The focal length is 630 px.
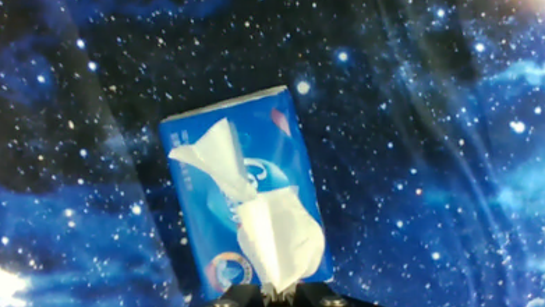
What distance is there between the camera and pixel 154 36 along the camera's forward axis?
17.43 inches

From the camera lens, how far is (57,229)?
45.1 cm

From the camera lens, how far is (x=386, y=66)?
0.44m

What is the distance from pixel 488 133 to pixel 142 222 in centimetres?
25.3

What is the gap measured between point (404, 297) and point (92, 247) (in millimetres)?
224

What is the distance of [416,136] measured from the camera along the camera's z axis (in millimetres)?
444

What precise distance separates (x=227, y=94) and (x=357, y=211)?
0.12 m

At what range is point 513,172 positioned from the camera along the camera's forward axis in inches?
17.50

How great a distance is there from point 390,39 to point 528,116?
111 millimetres

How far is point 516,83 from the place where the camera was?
1.446 feet

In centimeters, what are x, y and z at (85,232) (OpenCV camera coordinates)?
(-13.2, 5.6, 45.1)

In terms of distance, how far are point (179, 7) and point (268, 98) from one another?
10.7 cm

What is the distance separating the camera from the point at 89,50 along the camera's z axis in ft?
1.46

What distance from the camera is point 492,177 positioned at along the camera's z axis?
1.460 feet

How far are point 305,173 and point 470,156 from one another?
129 millimetres

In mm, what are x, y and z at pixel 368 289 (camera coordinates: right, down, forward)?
(69, 97, 451)

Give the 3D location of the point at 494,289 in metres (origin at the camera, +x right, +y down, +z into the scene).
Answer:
(0.158, 0.096, 0.450)

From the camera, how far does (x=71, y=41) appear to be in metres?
0.44
